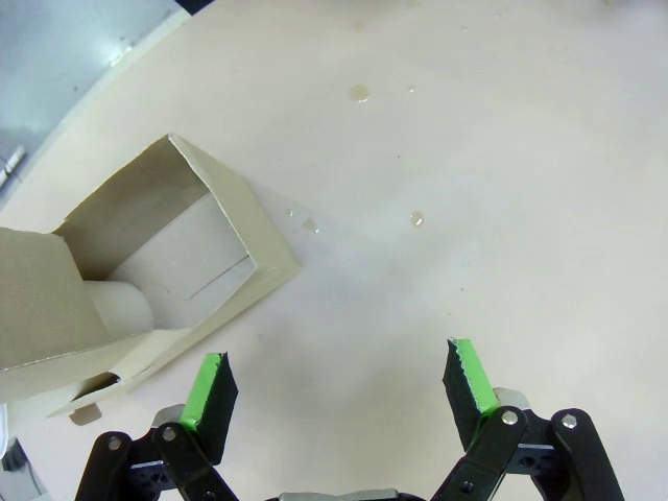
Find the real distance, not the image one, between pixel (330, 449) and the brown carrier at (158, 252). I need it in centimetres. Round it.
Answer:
19 centimetres
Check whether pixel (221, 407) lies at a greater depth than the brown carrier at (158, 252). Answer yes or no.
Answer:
no
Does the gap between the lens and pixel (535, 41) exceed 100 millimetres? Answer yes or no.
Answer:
yes
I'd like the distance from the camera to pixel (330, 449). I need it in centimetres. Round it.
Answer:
24 centimetres
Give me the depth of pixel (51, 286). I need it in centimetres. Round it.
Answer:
15 centimetres
